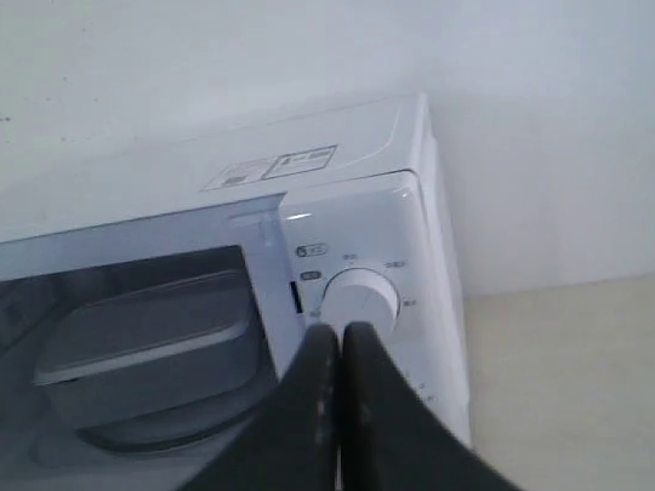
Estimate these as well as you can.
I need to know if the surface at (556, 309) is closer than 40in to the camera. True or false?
true

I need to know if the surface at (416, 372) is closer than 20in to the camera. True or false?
true

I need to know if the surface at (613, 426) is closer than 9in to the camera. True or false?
false

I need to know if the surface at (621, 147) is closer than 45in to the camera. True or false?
true

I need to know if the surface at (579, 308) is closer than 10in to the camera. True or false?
false

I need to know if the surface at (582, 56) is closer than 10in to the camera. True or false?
false

